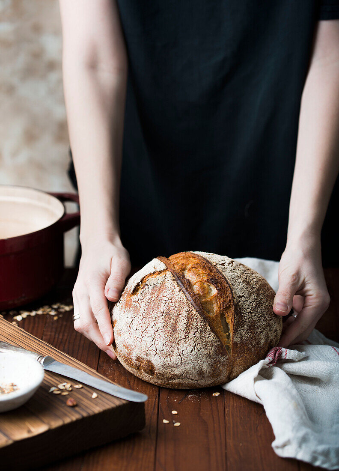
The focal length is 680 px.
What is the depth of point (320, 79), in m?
1.126
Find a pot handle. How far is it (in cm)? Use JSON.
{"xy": [68, 218], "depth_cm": 114.9}
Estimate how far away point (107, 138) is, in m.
1.097
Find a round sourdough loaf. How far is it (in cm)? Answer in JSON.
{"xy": [193, 321], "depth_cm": 89.4}
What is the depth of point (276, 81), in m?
1.178
